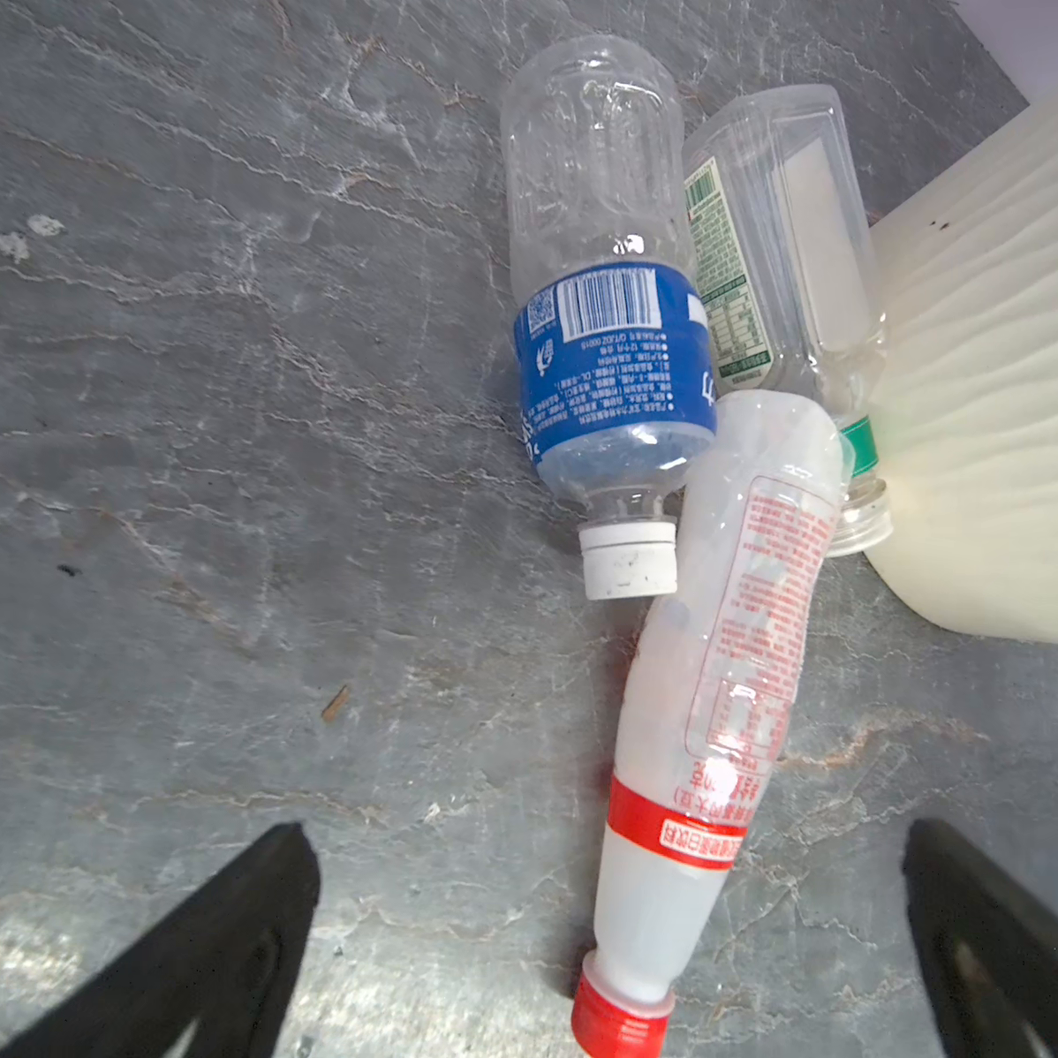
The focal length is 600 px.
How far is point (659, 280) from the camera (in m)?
0.177
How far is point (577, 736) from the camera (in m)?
0.216
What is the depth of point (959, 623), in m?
0.290
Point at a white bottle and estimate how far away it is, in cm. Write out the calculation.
Location: (712, 682)
Edge pixels: (623, 707), (779, 748)
Apparent size = sqrt((779 - 623)^2 + (748 - 707)^2) = 161 px
Physical size: about 5.0 cm
Distance from the camera = focal length * physical size / apparent size = 600 * 5.0 / 161 = 18.6 cm
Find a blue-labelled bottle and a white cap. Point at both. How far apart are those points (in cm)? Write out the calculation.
Blue-labelled bottle: at (612, 325), depth: about 17.1 cm
White cap: at (629, 549), depth: about 18.2 cm
Difference across the image: about 6.1 cm
Depth difference = 18.2 - 17.1 = 1.1 cm
Straight-line distance = sqrt(difference across the image^2 + depth difference^2) = sqrt(6.1^2 + 1.1^2) = 6.2 cm
